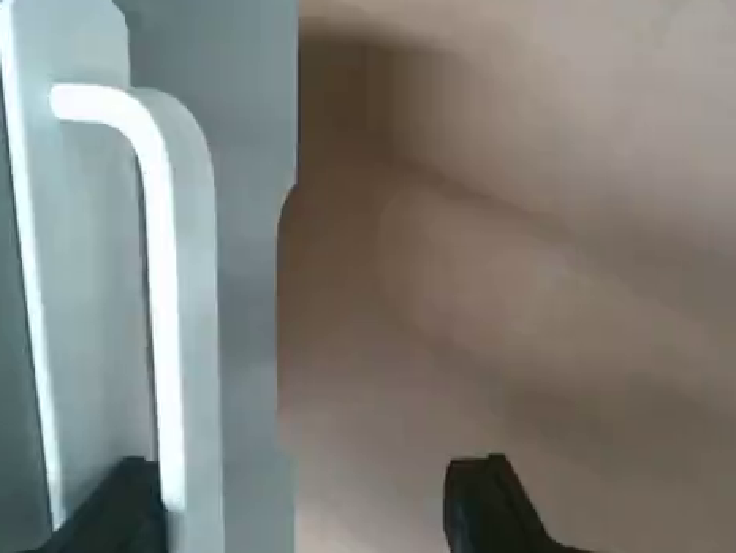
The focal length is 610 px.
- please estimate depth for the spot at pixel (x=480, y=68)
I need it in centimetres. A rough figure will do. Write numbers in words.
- thirty-three centimetres
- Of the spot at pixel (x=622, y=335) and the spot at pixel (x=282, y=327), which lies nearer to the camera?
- the spot at pixel (x=622, y=335)
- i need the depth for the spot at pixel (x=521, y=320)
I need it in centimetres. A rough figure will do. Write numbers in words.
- thirty-five centimetres
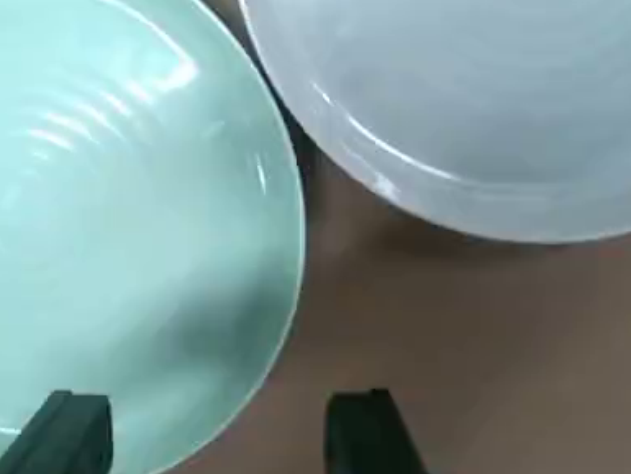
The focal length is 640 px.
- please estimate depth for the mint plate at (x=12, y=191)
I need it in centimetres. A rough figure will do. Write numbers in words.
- twenty centimetres
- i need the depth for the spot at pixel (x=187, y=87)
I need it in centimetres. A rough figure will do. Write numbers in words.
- twenty centimetres
